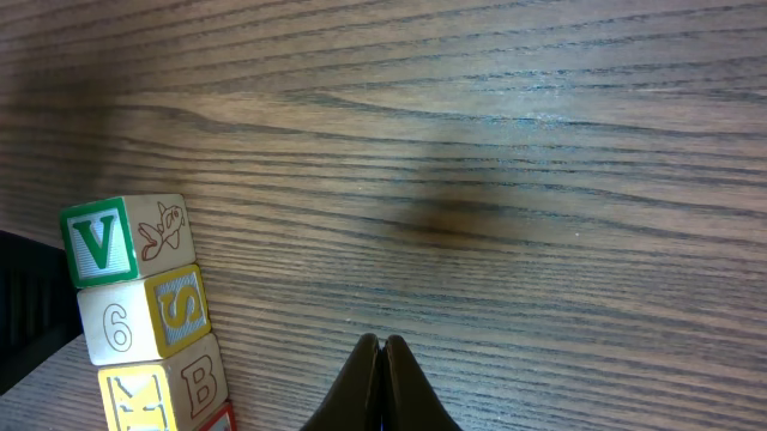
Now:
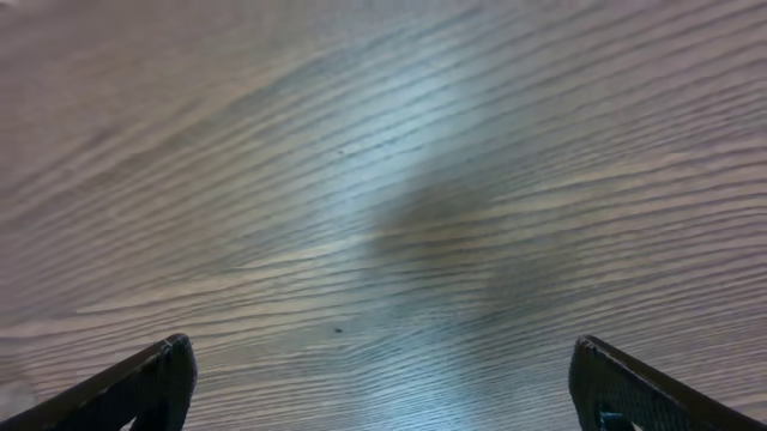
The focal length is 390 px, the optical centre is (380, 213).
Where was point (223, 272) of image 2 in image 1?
[718, 94]
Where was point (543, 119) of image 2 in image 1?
out of view
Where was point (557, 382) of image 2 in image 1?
out of view
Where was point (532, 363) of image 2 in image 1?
out of view
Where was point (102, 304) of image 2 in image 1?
[396, 95]
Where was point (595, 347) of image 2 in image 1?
on the gripper
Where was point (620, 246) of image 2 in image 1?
out of view
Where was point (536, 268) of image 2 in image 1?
out of view
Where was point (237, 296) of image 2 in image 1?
[729, 157]
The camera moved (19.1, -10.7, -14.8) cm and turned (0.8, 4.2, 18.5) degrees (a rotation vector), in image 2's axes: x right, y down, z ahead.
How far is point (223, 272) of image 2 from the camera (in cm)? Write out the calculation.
In image 1: (718, 94)
Lens distortion: small
With the camera's turn undone = (718, 94) rotated by (-0.8, -4.2, -18.5) degrees = (620, 15)
Parallax in x = 620 − 223 = 397 px
Pixels from centre = 620 − 380 = 240 px
Depth = (focal length × move right − pixels from centre × move ahead) ÷ parallax = (390 × 19.1 − 240 × (-14.8)) ÷ 397 = (7449 − (-3552)) ÷ 397 = 11001 ÷ 397 = 27.7 cm
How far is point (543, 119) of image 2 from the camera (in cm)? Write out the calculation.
In image 1: out of view, so can't triangulate
Estimated depth ≈ 24.1 cm
